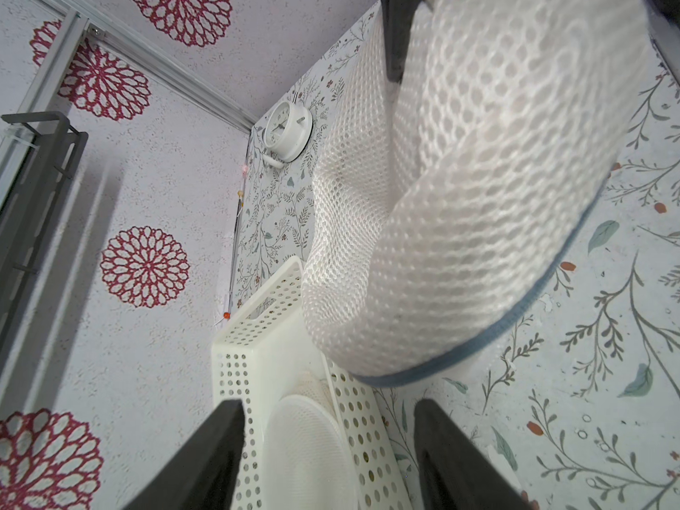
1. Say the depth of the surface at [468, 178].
That's 6.7 cm.
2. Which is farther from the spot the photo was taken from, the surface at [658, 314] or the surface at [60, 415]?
The surface at [60, 415], it's more distant.
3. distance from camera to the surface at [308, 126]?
Roughly 58.9 cm from the viewpoint.
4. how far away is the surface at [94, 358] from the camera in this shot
Close to 50.4 cm.
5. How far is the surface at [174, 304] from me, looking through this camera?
Close to 61.8 cm.
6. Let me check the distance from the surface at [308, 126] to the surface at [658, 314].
55.9 cm
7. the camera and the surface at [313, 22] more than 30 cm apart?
Yes.
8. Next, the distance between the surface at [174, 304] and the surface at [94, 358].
My estimate is 15.8 cm.
